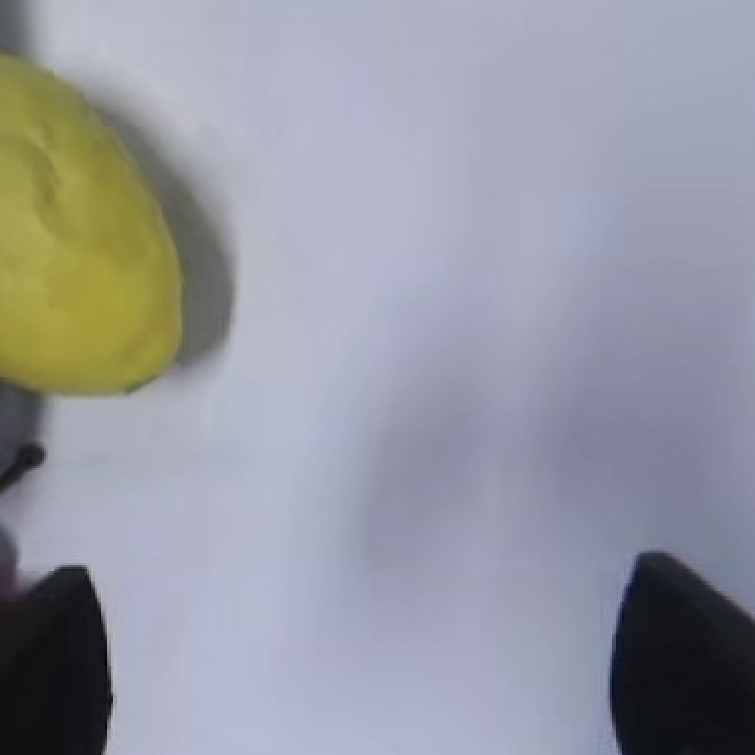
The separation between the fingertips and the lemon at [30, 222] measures 12.2 cm.
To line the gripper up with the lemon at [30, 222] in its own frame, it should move 6.5 cm to the left and 3.2 cm up.
